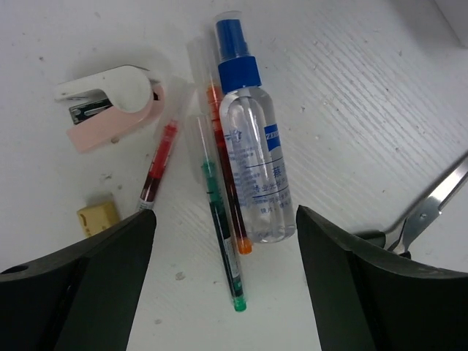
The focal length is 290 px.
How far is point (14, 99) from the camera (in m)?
0.195
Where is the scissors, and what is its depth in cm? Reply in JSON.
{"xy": [395, 239], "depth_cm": 19.1}
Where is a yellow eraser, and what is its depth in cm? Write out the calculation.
Pixel: (99, 217)
Endpoints: (81, 224), (116, 210)
Size in the image = √((116 − 81)² + (224 − 210)²) = 38 px
True size ≈ 2.5 cm
Depth = focal length × true size / size in the image = 290 × 2.5 / 38 = 19.1 cm
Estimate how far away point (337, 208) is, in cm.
19.3
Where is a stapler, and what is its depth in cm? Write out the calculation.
Pixel: (124, 95)
Endpoints: (71, 118), (162, 87)
Size in the image = √((162 − 71)² + (118 − 87)²) = 96 px
True size ≈ 5.8 cm
Depth = focal length × true size / size in the image = 290 × 5.8 / 96 = 17.5 cm
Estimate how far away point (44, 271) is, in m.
0.070
